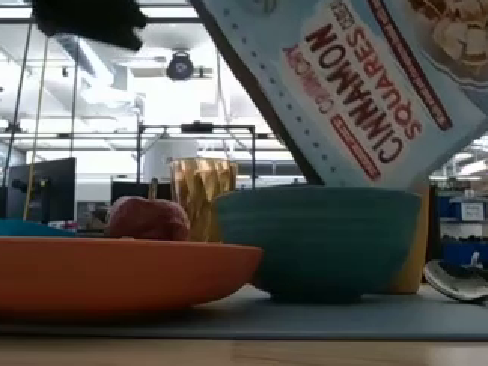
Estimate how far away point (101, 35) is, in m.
0.403
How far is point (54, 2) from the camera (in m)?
0.403
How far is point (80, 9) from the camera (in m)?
0.403
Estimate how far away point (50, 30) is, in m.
0.432
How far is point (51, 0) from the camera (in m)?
0.403
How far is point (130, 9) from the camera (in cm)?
35.4
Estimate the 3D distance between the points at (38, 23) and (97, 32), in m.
0.065
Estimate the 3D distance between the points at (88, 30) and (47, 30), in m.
0.053
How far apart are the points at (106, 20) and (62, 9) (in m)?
0.036
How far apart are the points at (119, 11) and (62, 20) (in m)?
0.077
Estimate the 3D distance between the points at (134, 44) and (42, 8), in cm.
8.7
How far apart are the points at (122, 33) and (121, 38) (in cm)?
0.4
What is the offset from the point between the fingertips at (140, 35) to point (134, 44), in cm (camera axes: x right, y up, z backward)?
-0.9, 0.0, -2.2
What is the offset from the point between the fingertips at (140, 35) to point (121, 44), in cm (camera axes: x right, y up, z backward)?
-2.0, -0.1, -1.9
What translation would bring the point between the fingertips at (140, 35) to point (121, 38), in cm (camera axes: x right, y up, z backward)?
-2.0, 0.4, -1.9
